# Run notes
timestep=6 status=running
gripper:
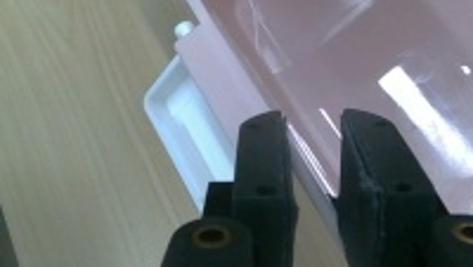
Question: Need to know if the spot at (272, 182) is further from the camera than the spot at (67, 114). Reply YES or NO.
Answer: NO

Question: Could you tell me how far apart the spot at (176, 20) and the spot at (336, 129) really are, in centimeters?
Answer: 11 centimetres

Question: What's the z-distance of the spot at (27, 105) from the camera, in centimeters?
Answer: 29 centimetres

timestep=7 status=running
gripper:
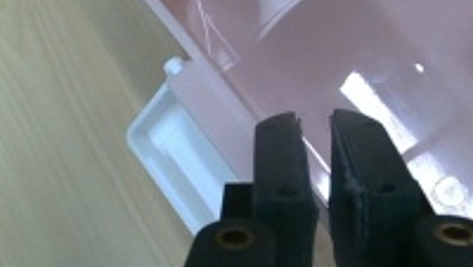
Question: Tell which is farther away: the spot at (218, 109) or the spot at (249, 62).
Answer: the spot at (249, 62)

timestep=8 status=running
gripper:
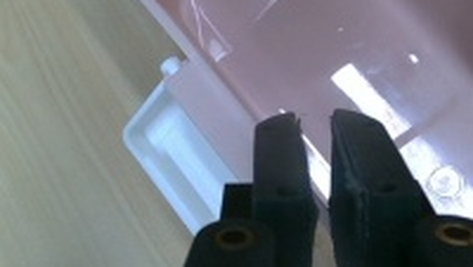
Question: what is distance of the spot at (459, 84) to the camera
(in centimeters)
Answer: 23 centimetres

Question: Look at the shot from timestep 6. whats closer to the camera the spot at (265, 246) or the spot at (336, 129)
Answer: the spot at (265, 246)

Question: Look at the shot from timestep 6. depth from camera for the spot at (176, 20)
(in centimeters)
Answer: 28 centimetres

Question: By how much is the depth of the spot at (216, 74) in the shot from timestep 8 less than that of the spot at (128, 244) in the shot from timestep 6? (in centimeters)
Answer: 14 centimetres

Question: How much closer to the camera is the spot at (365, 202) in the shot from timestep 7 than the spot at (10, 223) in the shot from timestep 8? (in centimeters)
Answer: 18 centimetres

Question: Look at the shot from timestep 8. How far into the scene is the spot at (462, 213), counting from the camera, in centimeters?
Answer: 22 centimetres

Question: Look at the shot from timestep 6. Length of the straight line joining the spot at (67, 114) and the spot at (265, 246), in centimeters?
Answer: 23 centimetres

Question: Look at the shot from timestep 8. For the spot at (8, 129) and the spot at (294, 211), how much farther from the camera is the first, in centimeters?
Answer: 19 centimetres

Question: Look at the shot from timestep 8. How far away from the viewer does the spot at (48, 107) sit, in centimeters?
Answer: 27 centimetres

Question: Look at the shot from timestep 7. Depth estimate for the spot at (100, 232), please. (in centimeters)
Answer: 25 centimetres

